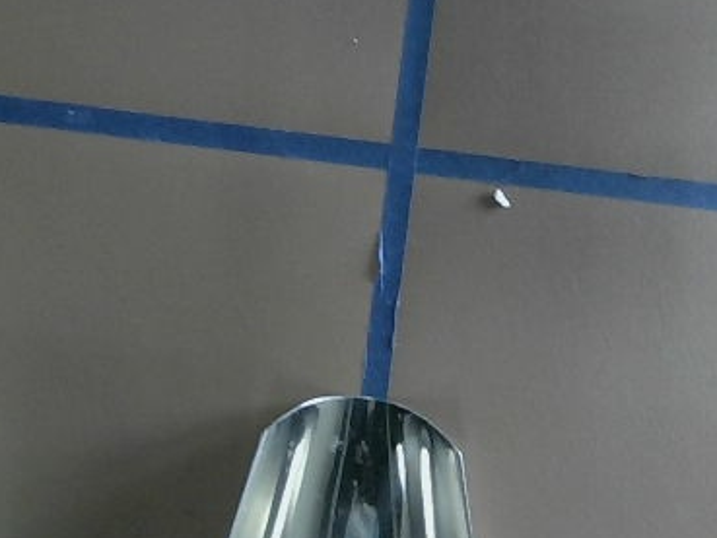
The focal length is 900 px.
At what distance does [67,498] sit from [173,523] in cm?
4.1

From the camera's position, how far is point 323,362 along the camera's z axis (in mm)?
341

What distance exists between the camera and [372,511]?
1.013ft

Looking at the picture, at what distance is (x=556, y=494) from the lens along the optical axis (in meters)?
0.337

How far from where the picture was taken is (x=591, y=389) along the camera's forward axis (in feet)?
1.112

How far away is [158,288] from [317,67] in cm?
10.5

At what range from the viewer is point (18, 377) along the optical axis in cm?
34.3

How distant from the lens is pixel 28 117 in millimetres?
347

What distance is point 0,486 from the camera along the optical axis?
1.116 ft

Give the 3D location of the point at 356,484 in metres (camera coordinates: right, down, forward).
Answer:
(-0.001, 0.075, 0.310)

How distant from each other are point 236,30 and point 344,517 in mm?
188

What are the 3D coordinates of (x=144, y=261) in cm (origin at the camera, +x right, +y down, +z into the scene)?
(-8.1, -0.3, 34.5)

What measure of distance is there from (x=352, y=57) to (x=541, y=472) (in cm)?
17.5

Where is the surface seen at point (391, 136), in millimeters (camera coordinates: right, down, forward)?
(13, -51, 346)

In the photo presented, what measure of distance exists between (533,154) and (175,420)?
0.170 metres

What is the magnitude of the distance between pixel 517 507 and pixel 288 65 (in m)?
0.191

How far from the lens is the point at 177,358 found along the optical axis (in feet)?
1.123

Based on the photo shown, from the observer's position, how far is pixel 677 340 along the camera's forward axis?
34.0cm
